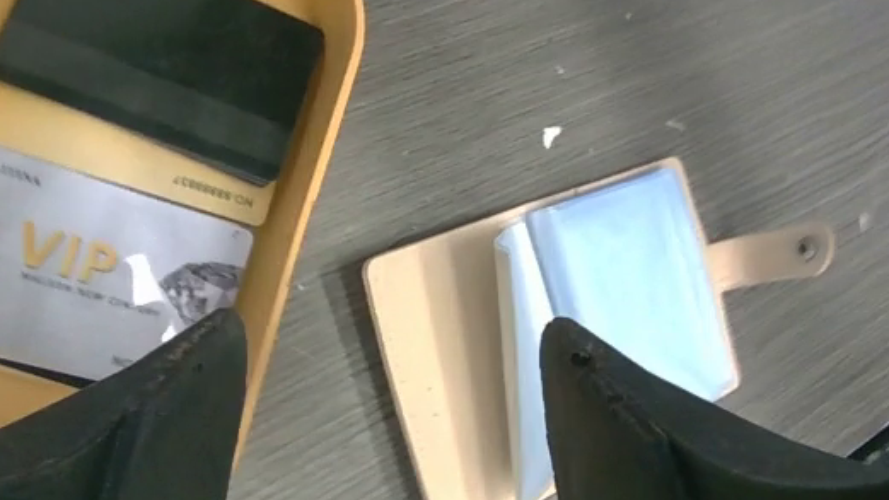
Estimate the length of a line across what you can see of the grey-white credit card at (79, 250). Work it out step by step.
True size ~ 5.6 cm
Edge pixels: (40, 369), (102, 181)
Size in pixels = sqrt((102 - 40)**2 + (369 - 181)**2) = 198 px
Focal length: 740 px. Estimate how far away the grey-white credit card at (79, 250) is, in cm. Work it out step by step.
Distance = focal length * true size / size in pixels = 740 * 5.6 / 198 = 20.9 cm
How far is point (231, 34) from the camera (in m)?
0.23
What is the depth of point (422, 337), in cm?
24.7
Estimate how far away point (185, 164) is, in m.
0.22
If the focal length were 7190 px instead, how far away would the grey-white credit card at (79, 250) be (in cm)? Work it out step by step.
Distance = focal length * true size / size in pixels = 7190 * 5.6 / 198 = 203.4 cm
